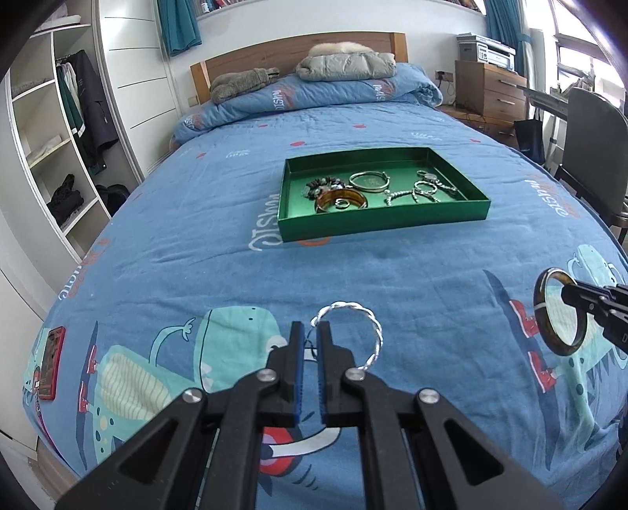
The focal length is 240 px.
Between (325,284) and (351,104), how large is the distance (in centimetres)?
122.6

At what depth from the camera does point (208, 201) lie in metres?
0.446

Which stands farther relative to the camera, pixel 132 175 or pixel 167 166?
pixel 132 175

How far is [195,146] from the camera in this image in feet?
3.004

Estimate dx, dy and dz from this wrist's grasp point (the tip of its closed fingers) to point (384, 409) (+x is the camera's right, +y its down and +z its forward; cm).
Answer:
(2.1, 0.7, -7.3)

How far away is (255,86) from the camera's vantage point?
1041 mm

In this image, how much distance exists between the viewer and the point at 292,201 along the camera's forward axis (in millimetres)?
375

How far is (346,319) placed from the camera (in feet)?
0.733

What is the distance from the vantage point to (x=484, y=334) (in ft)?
0.588

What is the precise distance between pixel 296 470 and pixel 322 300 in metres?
0.163

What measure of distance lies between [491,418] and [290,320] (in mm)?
214

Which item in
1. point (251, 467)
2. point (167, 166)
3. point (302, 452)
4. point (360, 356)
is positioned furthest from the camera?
point (167, 166)

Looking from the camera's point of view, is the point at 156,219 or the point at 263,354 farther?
the point at 156,219

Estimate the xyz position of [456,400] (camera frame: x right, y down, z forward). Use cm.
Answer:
(12.1, 11.3, 15.0)

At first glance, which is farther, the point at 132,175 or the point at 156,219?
the point at 132,175

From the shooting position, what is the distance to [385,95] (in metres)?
1.033

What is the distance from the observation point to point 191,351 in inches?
8.76

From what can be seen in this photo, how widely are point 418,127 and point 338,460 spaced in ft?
2.912

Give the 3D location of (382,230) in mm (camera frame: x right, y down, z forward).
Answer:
(91, -43, 296)

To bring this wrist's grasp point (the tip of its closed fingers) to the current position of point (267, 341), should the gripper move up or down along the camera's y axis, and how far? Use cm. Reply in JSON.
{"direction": "down", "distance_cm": 3.9}

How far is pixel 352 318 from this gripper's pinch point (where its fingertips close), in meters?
0.103

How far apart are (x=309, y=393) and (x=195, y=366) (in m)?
0.120

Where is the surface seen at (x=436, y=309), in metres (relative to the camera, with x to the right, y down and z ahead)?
(0.123, 0.044, 0.210)

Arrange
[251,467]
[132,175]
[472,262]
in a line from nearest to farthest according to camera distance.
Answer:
1. [251,467]
2. [472,262]
3. [132,175]

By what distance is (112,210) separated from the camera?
1.042 meters

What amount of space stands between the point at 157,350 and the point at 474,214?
445 millimetres

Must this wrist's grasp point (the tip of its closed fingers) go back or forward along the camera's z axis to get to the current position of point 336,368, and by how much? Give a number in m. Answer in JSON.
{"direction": "back", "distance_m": 0.050}
